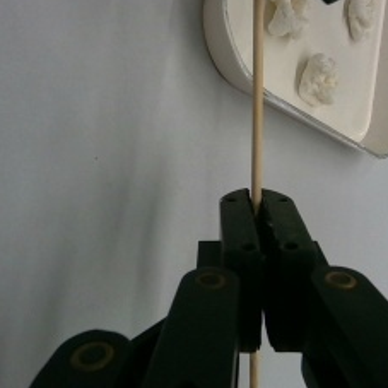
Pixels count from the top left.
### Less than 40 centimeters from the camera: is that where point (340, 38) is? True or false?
True.

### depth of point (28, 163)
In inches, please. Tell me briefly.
The range from the camera to point (28, 163) is 3.9 inches.

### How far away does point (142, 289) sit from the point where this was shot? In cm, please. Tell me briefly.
From the lens, point (142, 289) is about 12.4 centimeters away.

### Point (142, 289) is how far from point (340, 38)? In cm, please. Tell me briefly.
Between point (340, 38) and point (142, 289), the distance is 16.3 centimeters.

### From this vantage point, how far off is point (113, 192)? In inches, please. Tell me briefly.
In camera coordinates, point (113, 192) has a depth of 4.6 inches.

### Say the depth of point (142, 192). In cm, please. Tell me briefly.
The depth of point (142, 192) is 12.3 centimeters.

